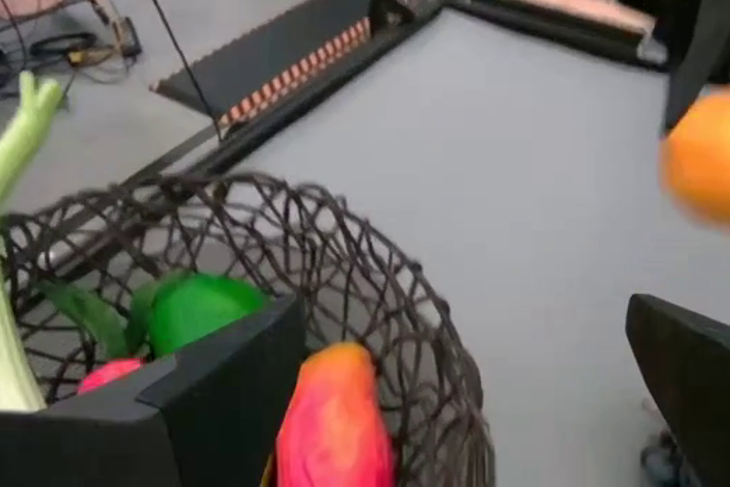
To line up with the green pepper, should the gripper sidestep left or right? left
Given the basket at x=193, y=209, is the green pepper down or up from it in the picture? down
On which side of the gripper's jaws does the basket at x=193, y=209 appear in the photo, left or right? left
